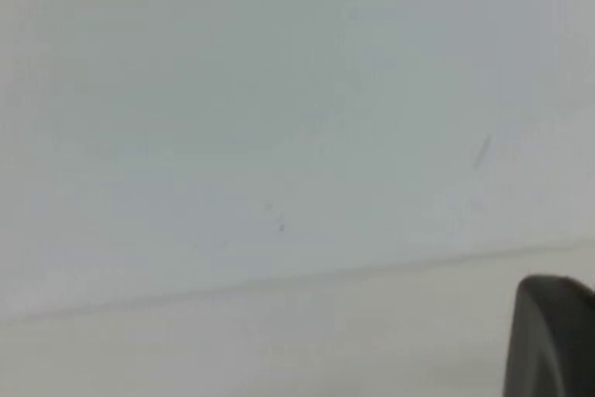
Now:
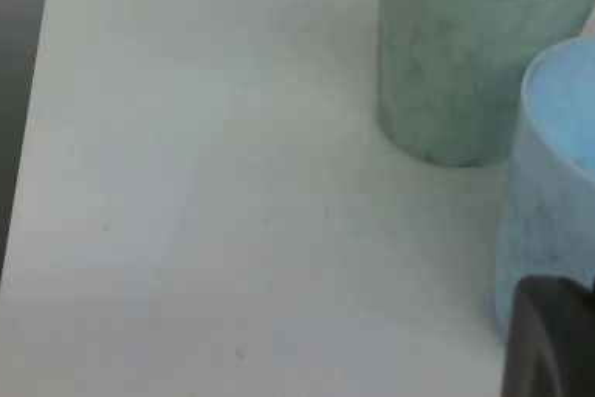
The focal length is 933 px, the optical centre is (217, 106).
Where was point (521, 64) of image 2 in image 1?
out of view
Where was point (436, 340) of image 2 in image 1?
out of view
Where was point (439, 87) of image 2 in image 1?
out of view
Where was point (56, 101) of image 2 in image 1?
out of view
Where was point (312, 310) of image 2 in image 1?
out of view
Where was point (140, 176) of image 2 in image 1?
out of view
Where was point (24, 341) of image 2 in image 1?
out of view
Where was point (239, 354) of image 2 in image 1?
out of view
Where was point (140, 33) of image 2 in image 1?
out of view
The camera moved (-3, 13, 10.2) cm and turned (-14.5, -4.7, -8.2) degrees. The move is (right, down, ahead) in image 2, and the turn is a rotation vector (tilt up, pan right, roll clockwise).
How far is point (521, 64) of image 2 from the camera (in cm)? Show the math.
Match in image 1: out of view, so can't triangulate
Depth by eye ≈ 32.5 cm
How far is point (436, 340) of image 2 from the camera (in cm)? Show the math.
Match in image 1: out of view, so can't triangulate
Depth by eye ≈ 30.5 cm
